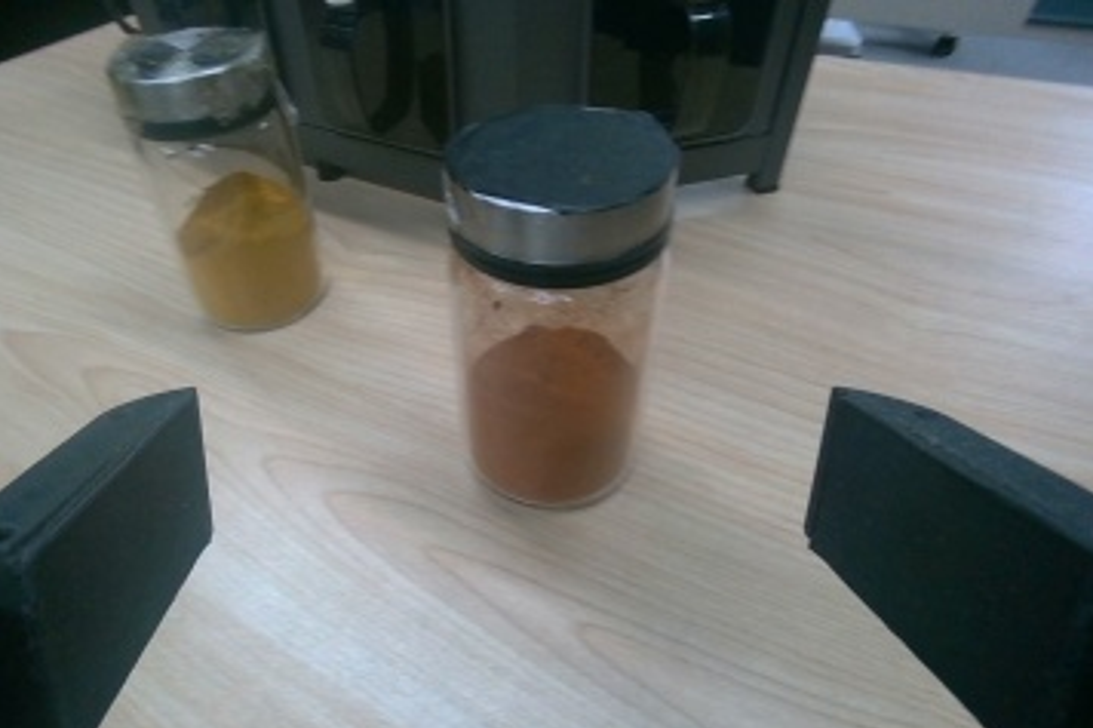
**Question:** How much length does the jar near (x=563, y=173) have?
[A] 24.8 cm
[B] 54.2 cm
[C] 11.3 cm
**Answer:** C

